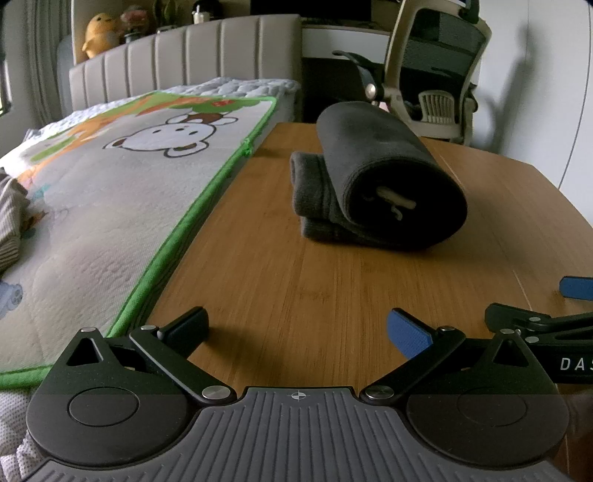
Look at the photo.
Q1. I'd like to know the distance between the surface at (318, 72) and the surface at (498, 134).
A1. Just about 973mm.

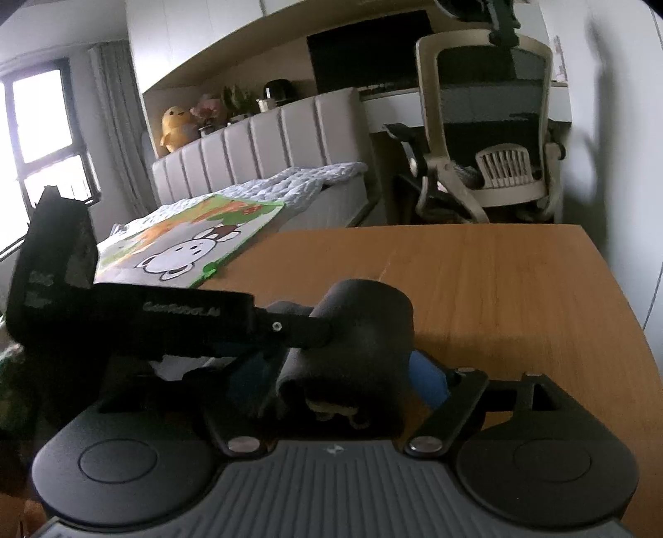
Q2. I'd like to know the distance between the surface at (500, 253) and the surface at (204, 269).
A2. Just about 421mm.

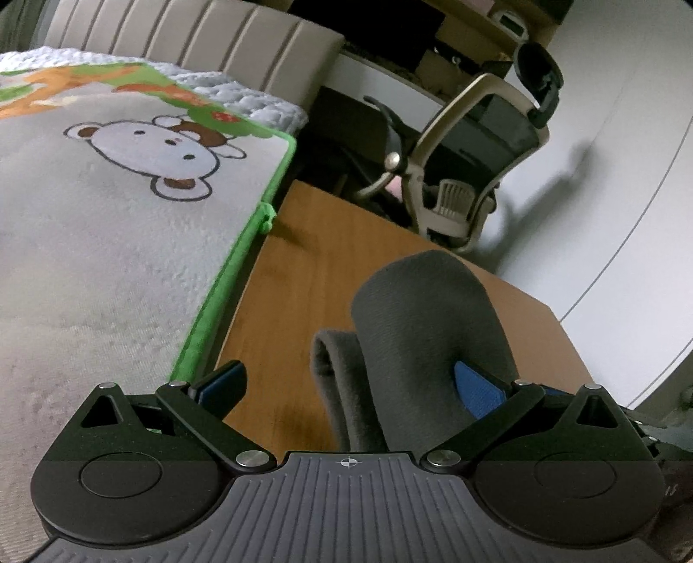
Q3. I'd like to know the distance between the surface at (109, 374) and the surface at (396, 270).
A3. Just about 157mm.

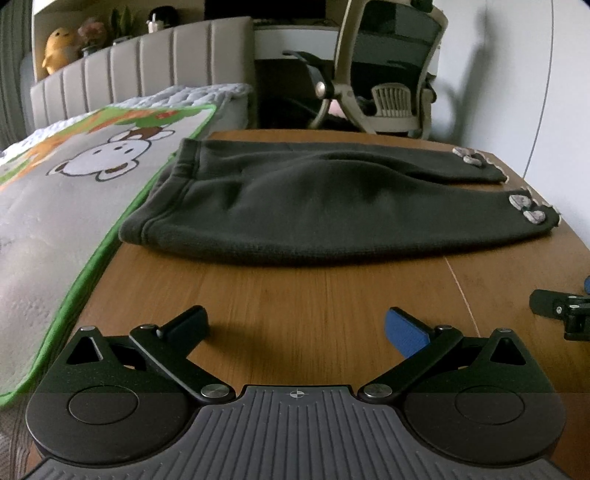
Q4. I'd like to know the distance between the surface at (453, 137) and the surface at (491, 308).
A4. Just about 1223mm.

